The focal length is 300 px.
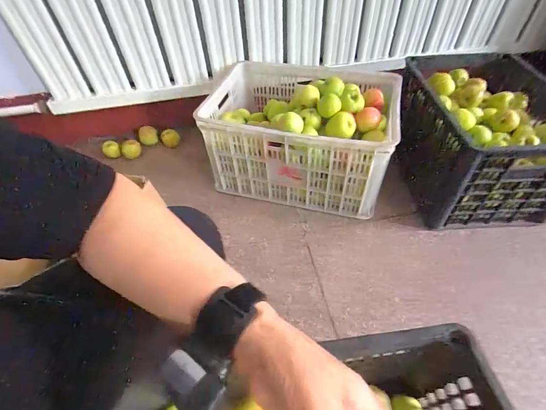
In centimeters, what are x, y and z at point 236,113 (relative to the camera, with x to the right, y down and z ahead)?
(-12.0, -29.9, 97.5)

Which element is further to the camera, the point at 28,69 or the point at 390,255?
the point at 28,69

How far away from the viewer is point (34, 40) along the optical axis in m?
0.982

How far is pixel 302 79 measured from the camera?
1.032m

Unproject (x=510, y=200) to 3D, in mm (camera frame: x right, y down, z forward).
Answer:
(631, -13, 795)

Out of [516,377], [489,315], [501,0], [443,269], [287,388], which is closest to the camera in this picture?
[287,388]

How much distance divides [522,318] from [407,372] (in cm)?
48.8

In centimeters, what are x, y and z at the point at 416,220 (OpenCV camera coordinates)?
(41.7, 4.4, 86.9)

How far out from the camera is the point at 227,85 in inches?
38.75

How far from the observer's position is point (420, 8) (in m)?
1.103

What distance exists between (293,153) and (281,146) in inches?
1.68

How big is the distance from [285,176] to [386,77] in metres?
0.452

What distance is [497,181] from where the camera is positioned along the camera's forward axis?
739mm

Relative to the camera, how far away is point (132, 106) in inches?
43.55

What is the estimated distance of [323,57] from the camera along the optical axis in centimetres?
150.6

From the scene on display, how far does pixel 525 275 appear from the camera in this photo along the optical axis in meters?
0.772

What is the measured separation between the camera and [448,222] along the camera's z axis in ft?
2.788

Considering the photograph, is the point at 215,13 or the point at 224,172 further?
the point at 215,13

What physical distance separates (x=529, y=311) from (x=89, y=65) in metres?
1.459

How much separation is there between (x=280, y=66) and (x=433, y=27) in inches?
24.57

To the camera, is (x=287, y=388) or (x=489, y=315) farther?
(x=489, y=315)

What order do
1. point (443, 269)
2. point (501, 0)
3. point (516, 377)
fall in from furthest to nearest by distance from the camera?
1. point (501, 0)
2. point (443, 269)
3. point (516, 377)

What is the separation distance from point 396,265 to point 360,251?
0.325ft
